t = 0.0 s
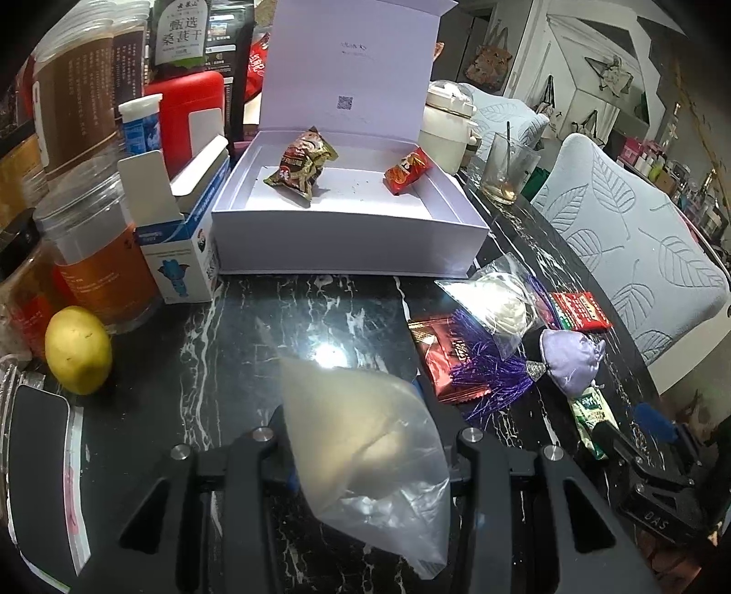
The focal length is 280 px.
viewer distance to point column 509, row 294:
22.6 cm
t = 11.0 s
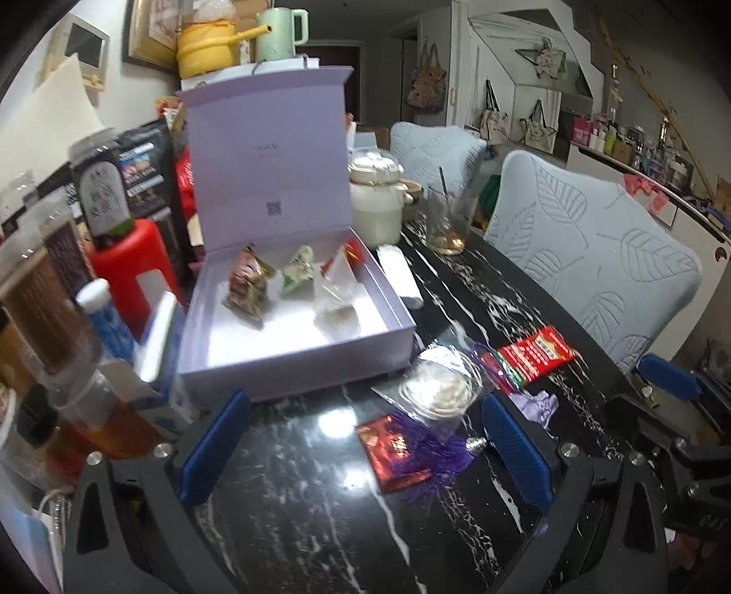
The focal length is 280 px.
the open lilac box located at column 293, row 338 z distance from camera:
31.1 cm
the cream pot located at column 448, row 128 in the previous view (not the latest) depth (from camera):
33.4 cm
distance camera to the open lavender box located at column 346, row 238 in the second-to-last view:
20.2 cm
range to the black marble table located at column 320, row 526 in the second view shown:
16.4 cm
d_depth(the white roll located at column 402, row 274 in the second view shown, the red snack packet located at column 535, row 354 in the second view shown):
9.8 cm
